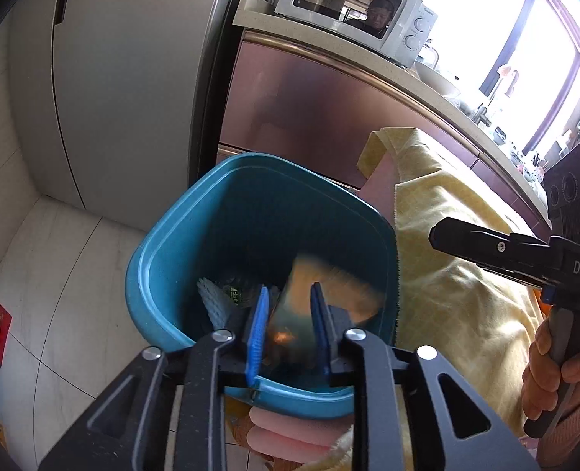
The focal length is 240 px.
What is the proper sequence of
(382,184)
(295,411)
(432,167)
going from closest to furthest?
(295,411), (432,167), (382,184)

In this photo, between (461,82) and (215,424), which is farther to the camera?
(461,82)

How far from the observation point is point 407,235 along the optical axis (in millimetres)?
189

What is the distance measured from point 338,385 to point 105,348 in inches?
32.72

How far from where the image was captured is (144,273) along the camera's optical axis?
0.418 feet

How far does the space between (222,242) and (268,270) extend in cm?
7.6

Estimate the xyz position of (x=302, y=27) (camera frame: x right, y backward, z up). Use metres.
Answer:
(0.025, -0.343, 0.426)

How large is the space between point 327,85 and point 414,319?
0.50m

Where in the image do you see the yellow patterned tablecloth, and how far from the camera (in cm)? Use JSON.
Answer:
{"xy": [459, 290], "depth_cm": 12.8}

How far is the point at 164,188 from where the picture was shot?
2.009 feet

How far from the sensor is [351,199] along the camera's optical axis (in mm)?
230

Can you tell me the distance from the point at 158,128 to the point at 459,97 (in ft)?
4.08

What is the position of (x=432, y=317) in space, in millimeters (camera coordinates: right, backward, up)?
(92, -127, -54)

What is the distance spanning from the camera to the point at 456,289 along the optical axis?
0.13 meters

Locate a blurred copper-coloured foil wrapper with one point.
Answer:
(286, 328)

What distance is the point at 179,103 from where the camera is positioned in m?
0.41

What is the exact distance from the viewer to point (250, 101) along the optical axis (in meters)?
0.50

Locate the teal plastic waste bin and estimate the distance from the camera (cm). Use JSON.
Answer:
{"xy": [164, 259], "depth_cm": 15.9}

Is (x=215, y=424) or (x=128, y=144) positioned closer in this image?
(x=215, y=424)

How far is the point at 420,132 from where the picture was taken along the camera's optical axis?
0.34 metres
